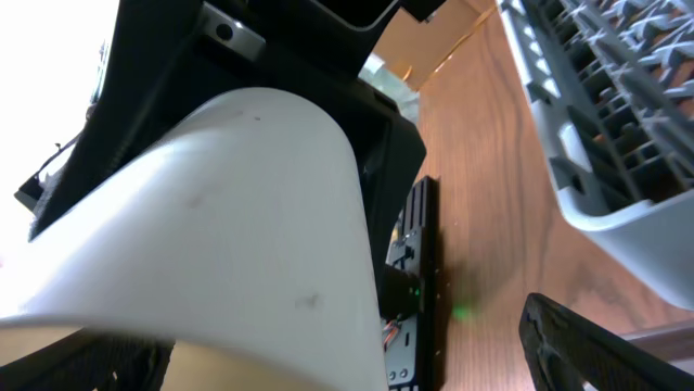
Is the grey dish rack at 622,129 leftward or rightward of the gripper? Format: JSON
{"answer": "right"}
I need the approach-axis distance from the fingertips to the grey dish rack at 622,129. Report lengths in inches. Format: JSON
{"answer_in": 9.0}
